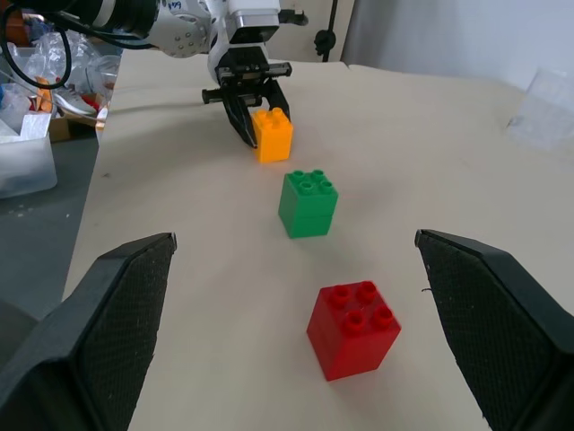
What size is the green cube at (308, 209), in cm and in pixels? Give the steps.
Physical size ≈ 4.9 cm
Edge pixels: (308, 171), (308, 236)
Size in the image = 236 - 171 = 65 px
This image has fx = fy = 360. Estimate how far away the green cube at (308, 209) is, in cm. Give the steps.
Distance = focal length * physical size / size in the image = 360 * 4.9 / 65 = 27.1 cm
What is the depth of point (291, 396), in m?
0.173
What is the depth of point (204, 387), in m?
0.172
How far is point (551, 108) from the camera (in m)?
0.477
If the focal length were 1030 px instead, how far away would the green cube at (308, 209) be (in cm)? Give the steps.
Distance = focal length * physical size / size in the image = 1030 * 4.9 / 65 = 77.6 cm
